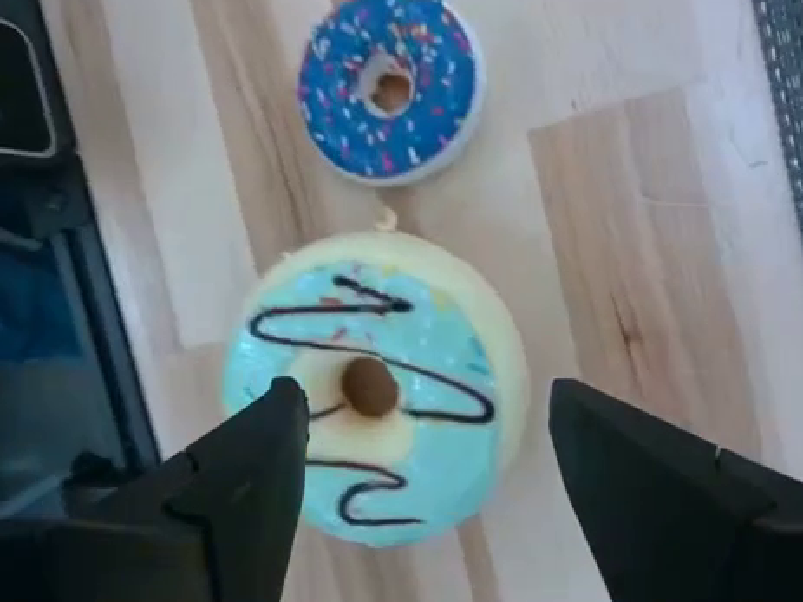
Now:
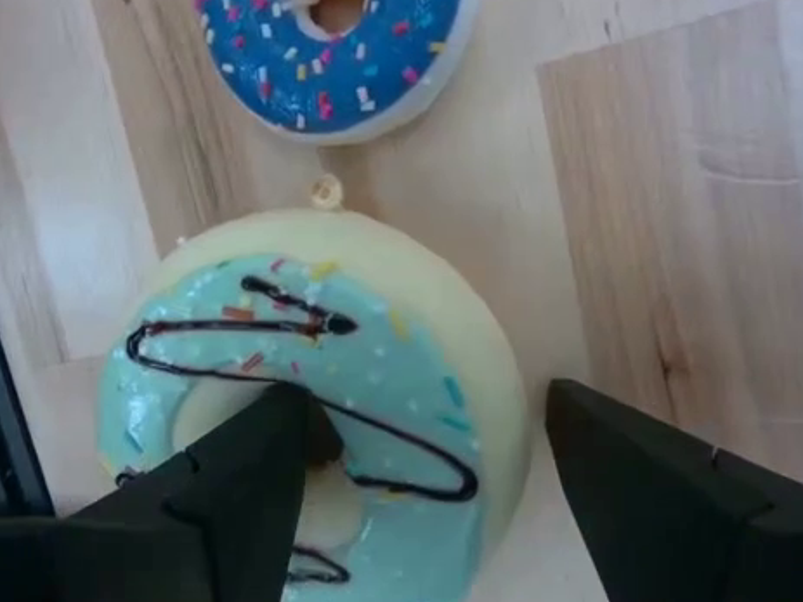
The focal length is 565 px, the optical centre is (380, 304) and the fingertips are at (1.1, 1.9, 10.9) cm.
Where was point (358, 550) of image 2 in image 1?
[411, 463]
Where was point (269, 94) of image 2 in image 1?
[348, 154]
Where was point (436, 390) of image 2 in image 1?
[465, 347]
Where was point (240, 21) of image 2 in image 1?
[329, 107]
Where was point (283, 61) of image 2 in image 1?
[357, 132]
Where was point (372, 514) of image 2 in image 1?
[420, 437]
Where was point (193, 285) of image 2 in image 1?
[298, 282]
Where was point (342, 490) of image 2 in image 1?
[399, 422]
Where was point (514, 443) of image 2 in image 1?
[518, 382]
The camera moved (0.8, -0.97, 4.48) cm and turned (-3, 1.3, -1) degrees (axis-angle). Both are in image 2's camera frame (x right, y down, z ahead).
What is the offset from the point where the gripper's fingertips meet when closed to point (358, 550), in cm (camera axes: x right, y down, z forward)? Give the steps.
In image 1: (411, 463)
Lens distortion: small
With the camera's turn undone = (411, 463) rotated by (3, -1.3, 1) degrees = (395, 432)
Disparity in y = 432 - 550 = -118 px
Pixels from centre = 432 - 304 = 128 px
Depth = (focal length * move down - pixels from centre * move ahead) / disparity = (565 * (-0.97) - 128 * 4.48) / (-118) = (-548.05 - 573.44) / (-118) = -1121.49 / (-118) = 9.5 cm
Right of the camera = (x - centre x) * depth / focal length = (358 - 380) * 9.5 / 565 = -0.4 cm
Down from the camera = (y - centre y) * depth / focal length = (550 - 304) * 9.5 / 565 = 4.1 cm
Offset = (right, down, depth) - fingertips = (-0.4, 4.1, 9.5) - (1.1, 1.9, 10.9) = (-1.5, 2.2, -1.4) cm
Is that point where the fingertips would close? maybe
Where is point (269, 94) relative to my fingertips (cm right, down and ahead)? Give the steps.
In image 1: (348, 154)
Lens distortion: small
With the camera's turn undone = (348, 154) rotated by (3, -1.3, 1) degrees = (337, 121)
Disparity in x = 337 - 269 = 68 px
Pixels from centre = 337 - 380 = -43 px
Depth = (focal length * move right - pixels from centre * move ahead) / disparity = (565 * 0.8 - (-43) * 4.48) / 68 = (452 - (-192.64)) / 68 = 644.64 / 68 = 9.5 cm
Right of the camera = (x - centre x) * depth / focal length = (269 - 380) * 9.5 / 565 = -1.9 cm
Down from the camera = (y - centre y) * depth / focal length = (94 - 304) * 9.5 / 565 = -3.5 cm
Offset = (right, down, depth) - fingertips = (-1.9, -3.5, 9.5) - (1.1, 1.9, 10.9) = (-3.0, -5.4, -1.4) cm
Is that point where the fingertips would close? no
